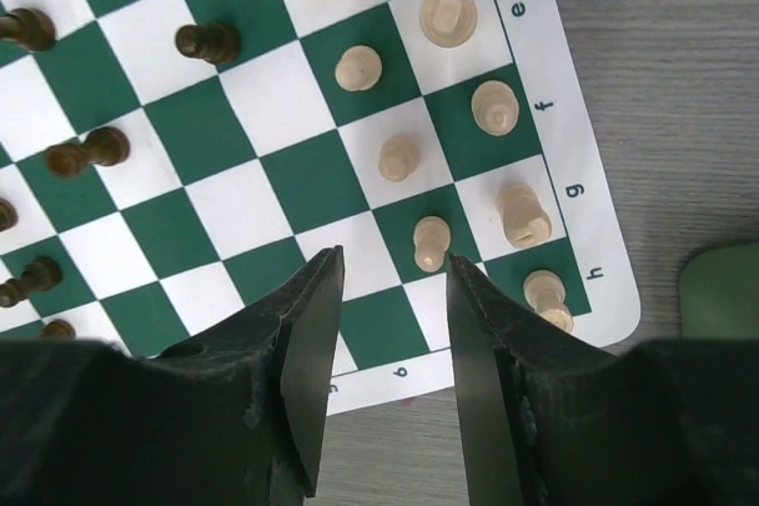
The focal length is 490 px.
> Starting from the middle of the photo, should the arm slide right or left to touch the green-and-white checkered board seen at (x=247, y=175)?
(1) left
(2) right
(1) left
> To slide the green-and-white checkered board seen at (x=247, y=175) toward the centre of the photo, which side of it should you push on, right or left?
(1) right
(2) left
(2) left
